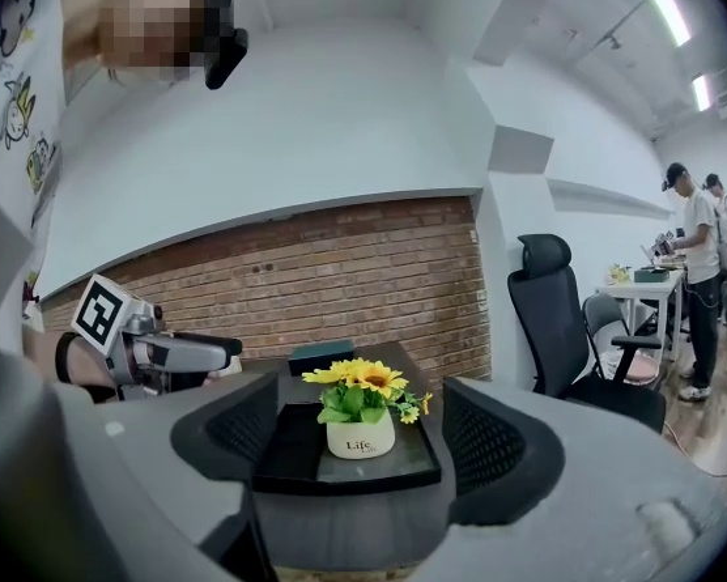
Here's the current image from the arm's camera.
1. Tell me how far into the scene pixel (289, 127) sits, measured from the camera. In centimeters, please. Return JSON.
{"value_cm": 72.9}
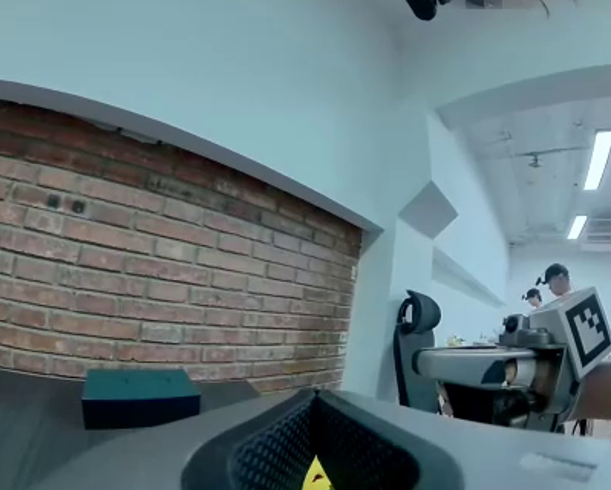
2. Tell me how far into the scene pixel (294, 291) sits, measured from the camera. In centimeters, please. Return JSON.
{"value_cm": 84.1}
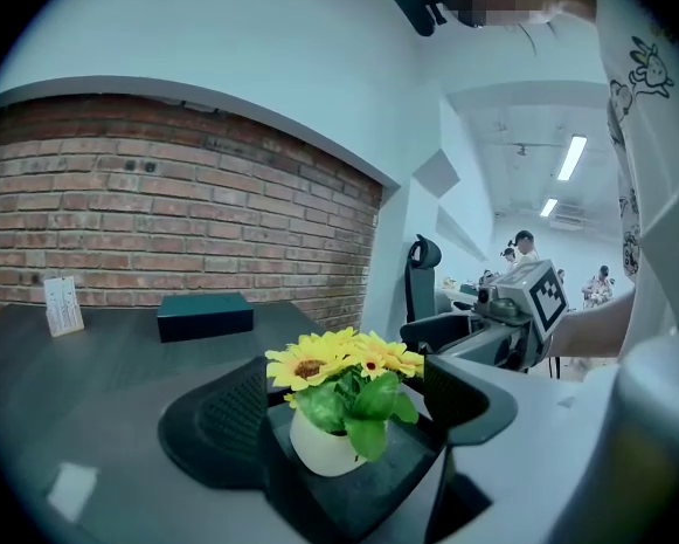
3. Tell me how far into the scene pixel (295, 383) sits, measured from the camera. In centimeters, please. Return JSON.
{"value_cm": 12.5}
